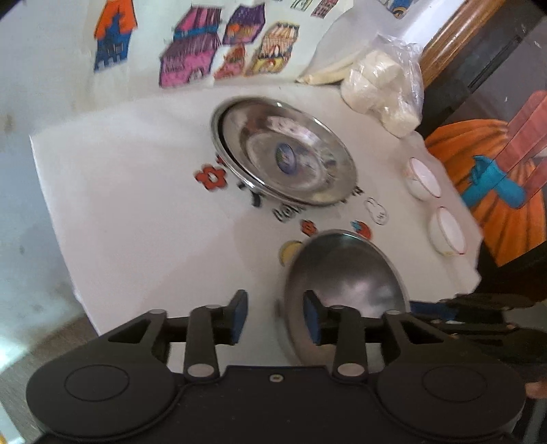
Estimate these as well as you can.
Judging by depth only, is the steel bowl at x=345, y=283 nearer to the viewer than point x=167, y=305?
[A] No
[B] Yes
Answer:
A
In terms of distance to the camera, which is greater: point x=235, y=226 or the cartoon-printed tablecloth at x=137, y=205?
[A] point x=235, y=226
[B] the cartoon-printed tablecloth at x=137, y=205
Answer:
A
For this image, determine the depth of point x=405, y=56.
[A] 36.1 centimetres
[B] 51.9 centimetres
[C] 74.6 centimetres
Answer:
A
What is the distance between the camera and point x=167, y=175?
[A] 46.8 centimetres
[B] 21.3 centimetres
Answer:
B
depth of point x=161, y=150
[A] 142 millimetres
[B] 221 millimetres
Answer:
B
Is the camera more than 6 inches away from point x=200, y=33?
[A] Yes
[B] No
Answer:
A
